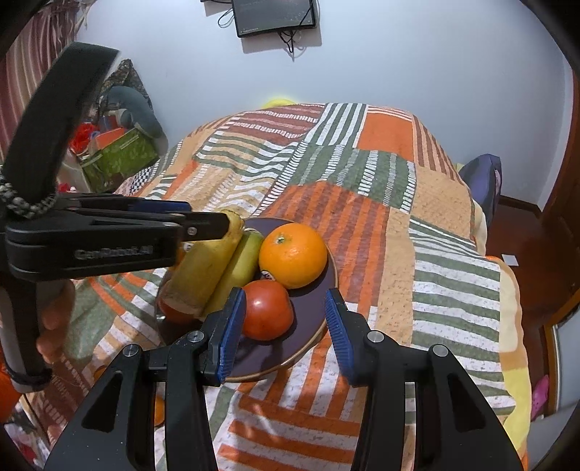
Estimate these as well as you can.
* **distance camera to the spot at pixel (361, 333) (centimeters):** 8.1
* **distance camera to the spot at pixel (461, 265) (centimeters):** 19.1
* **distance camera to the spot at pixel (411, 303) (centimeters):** 17.7
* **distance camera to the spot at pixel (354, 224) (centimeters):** 28.4
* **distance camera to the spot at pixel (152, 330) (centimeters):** 19.7
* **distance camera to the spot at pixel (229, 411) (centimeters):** 13.4
